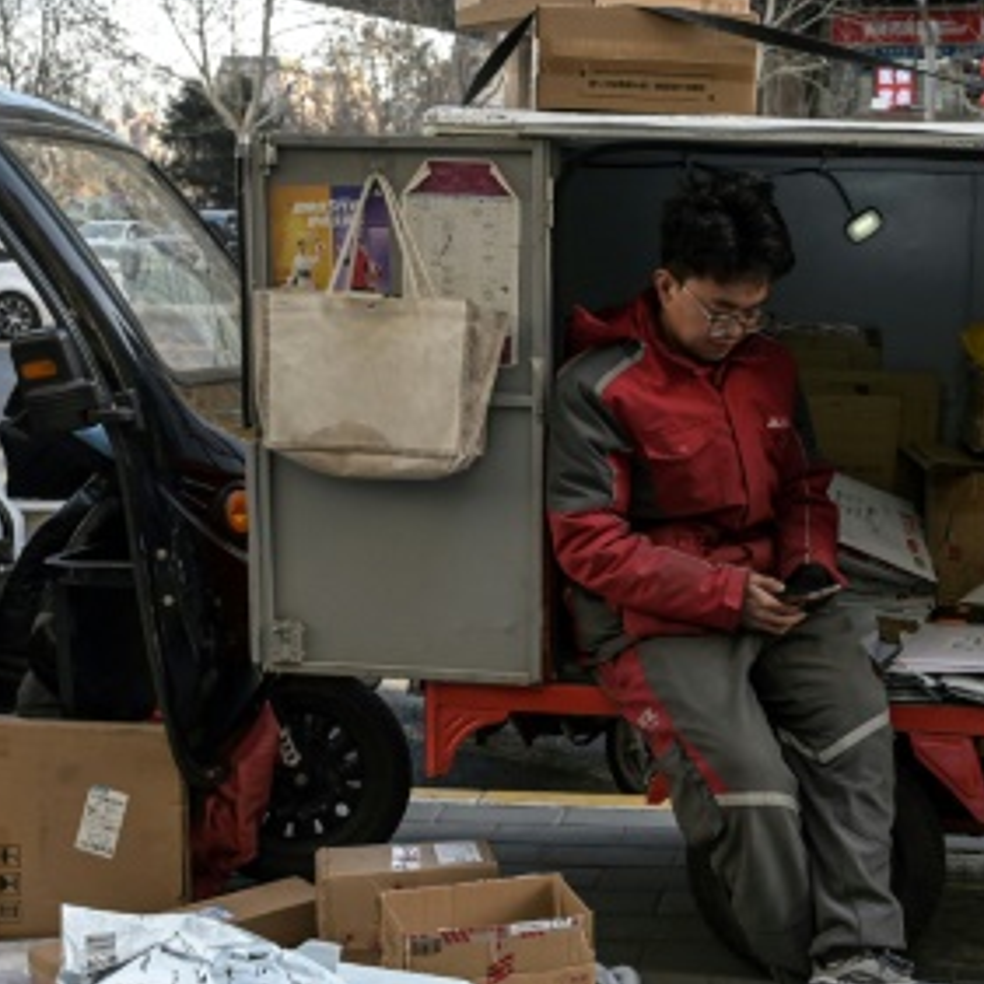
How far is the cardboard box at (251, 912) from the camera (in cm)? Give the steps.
Edges: (186, 911), (313, 885)
True span ≈ 28.9 cm
Span in pixels = √((313 − 186)² + (911 − 885)²) = 130 px
Focal length ≈ 1900 px
Distance from the camera = focal length × true span / span in pixels = 1900 × 28.9 / 130 = 422.4 cm
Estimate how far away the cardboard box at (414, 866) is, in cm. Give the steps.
Edges: (313, 886), (498, 874)
True span ≈ 40.4 cm
Span in pixels = √((498 − 313)² + (886 − 874)²) = 185 px
Distance from the camera = focal length × true span / span in pixels = 1900 × 40.4 / 185 = 414.9 cm
